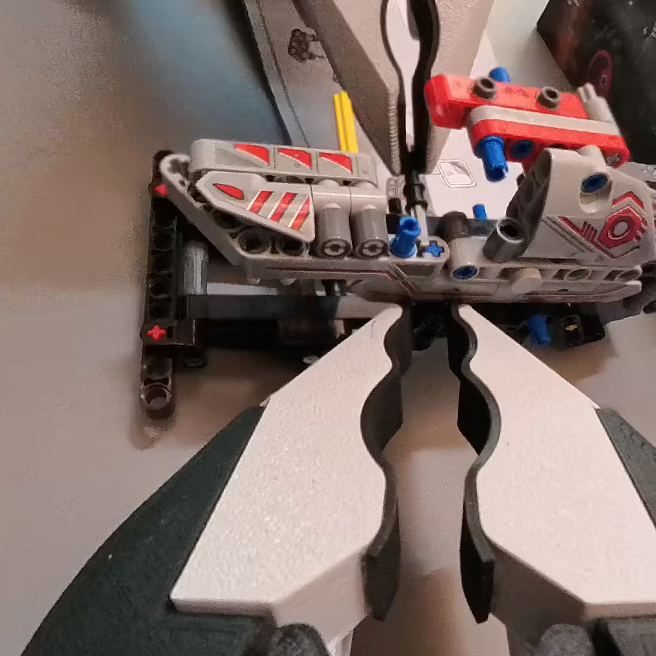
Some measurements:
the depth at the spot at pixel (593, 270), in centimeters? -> 12.4 centimeters.
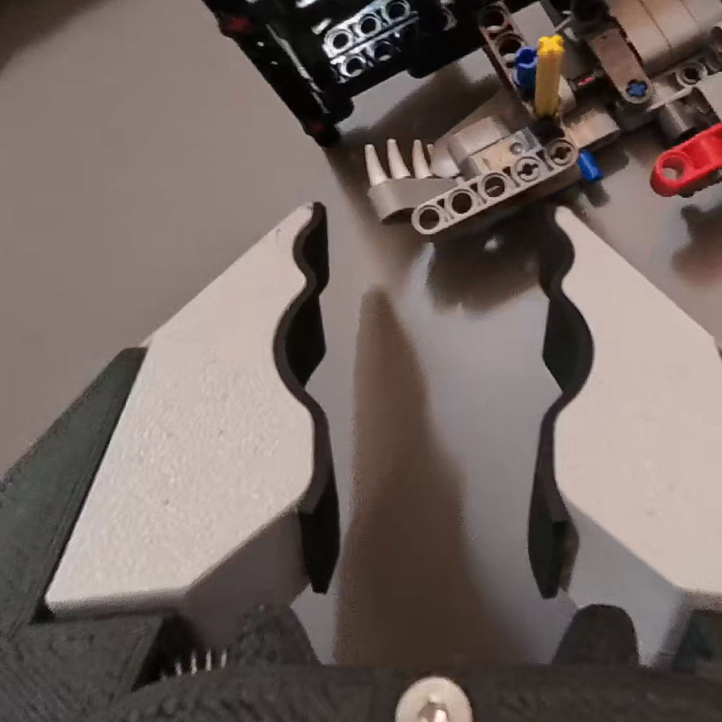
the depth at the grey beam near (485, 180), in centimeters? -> 14.0 centimeters.
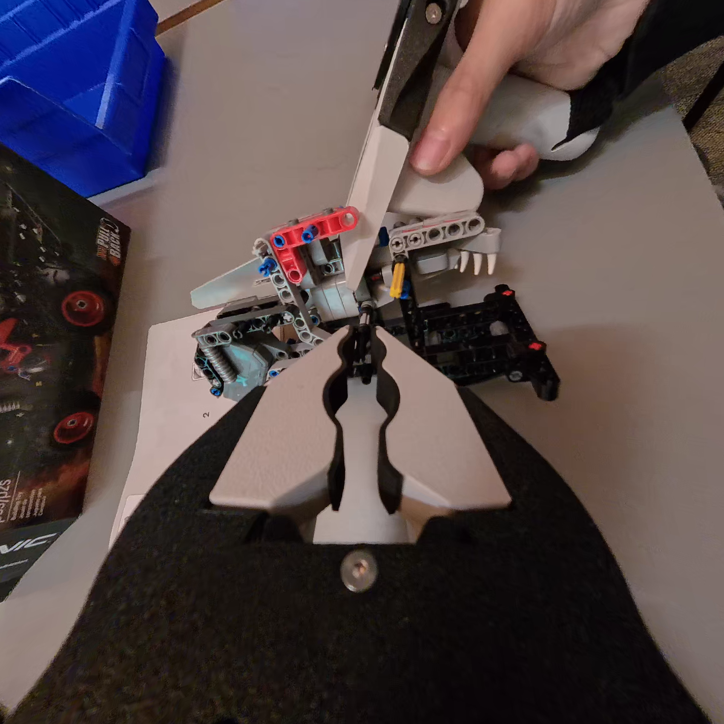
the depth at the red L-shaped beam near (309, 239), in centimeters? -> 12.4 centimeters.
